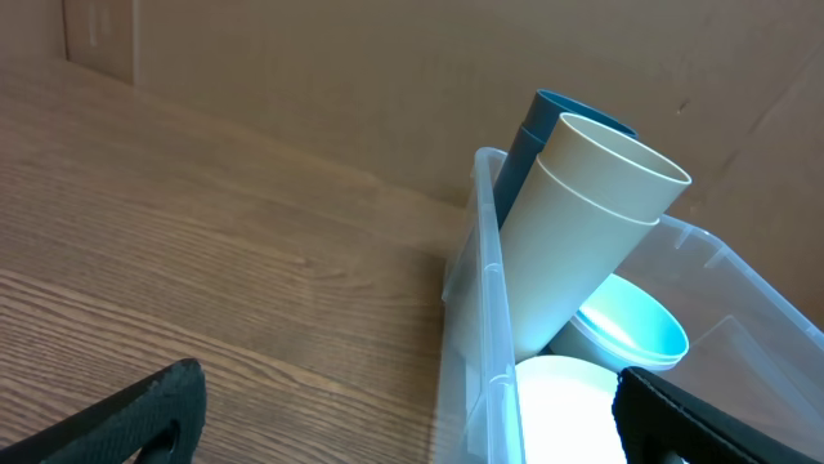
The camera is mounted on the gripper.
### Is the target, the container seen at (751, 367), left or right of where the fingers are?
right

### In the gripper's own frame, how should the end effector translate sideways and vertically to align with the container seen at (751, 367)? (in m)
right: 0.286 metres, down: 0.184 metres

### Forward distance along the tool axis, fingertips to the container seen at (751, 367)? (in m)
0.194 metres

